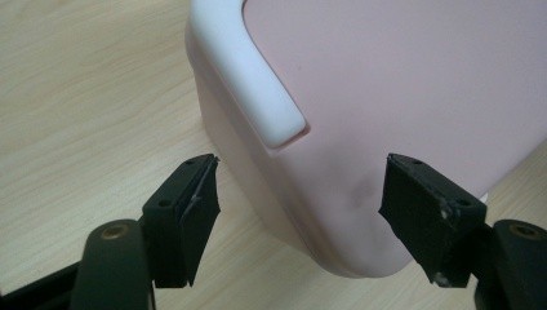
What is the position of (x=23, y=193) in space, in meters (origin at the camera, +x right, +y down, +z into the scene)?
(-0.196, 0.030, 0.218)

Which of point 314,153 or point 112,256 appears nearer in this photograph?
point 112,256

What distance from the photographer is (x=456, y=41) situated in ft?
0.50

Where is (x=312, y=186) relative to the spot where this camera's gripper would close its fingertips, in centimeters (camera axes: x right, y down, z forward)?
(0.7, 0.6, 0.4)

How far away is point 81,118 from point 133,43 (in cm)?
8.3

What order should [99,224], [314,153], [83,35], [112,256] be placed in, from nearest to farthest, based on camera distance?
1. [112,256]
2. [314,153]
3. [99,224]
4. [83,35]

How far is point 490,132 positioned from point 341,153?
88 mm

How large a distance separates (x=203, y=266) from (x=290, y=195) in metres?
0.15

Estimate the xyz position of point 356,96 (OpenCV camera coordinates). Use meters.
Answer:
(0.038, -0.027, 0.129)

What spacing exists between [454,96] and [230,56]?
0.380ft

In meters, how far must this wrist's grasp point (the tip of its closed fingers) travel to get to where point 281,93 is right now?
0.03

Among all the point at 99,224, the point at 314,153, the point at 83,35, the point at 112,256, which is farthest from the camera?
the point at 83,35

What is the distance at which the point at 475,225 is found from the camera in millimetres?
67

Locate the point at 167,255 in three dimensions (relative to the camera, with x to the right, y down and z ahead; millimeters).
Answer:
(-27, 25, 70)

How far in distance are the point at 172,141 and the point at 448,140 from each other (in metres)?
0.21

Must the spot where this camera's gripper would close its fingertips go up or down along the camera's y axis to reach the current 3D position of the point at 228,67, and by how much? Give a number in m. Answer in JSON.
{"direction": "up", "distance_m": 0.044}

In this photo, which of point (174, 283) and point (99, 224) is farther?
point (99, 224)

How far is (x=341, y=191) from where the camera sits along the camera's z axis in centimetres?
12.0

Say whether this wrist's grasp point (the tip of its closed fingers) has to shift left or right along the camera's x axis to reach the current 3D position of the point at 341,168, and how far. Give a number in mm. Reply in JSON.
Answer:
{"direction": "right", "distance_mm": 20}

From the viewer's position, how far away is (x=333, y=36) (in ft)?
0.43

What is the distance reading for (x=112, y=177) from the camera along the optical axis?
235 millimetres

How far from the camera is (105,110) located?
24.3cm

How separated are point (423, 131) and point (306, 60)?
6.7 centimetres

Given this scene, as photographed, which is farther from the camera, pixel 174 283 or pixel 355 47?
pixel 355 47

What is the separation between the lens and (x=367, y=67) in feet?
0.44

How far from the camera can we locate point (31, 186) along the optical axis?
0.722 ft

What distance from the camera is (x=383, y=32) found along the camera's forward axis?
0.14m
